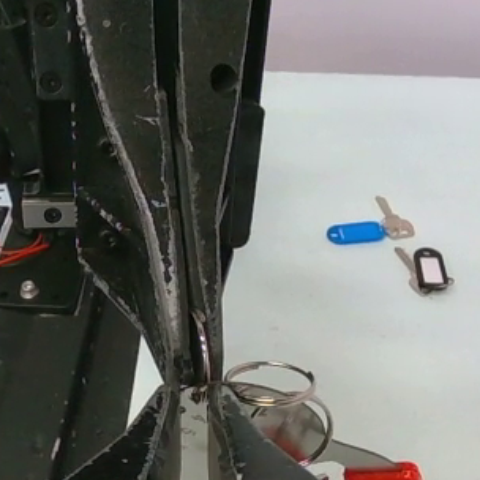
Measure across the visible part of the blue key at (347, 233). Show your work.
True size ≈ 4.7 cm
Opposite edges: (327, 235), (384, 230)
Size in the image = sqrt((384 - 327)^2 + (235 - 230)^2) = 57 px
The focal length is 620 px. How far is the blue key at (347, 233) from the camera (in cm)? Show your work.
Distance = focal length * true size / size in the image = 620 * 4.7 / 57 = 51.1 cm
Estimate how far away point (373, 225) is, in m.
0.509
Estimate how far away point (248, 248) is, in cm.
49.9
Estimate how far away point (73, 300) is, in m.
0.457
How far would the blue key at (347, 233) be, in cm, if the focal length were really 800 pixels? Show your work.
Distance = focal length * true size / size in the image = 800 * 4.7 / 57 = 66.0 cm
